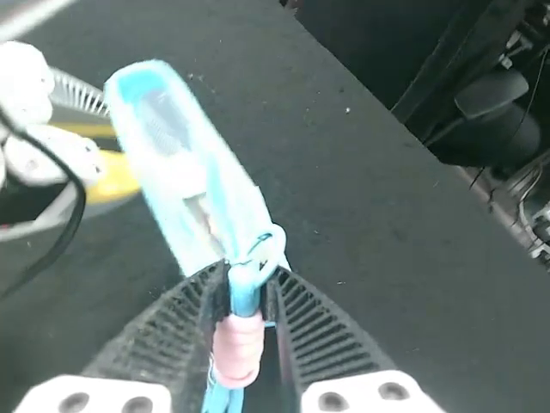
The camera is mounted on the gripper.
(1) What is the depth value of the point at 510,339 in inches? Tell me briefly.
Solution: Looks like 14.9 in.
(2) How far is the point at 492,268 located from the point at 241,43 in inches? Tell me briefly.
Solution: Around 14.9 in.
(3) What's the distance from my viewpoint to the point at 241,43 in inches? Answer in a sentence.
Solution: Its depth is about 18.3 in.
